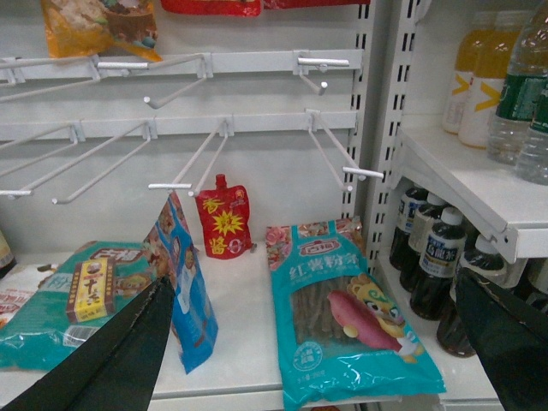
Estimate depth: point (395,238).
29 inches
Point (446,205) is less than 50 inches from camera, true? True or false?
true
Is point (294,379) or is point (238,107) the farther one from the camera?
point (238,107)
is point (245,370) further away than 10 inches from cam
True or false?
true
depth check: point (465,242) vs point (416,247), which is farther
point (416,247)
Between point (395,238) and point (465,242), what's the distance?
8 inches
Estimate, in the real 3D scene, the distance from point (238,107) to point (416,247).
16 inches
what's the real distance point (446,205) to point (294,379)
15 inches
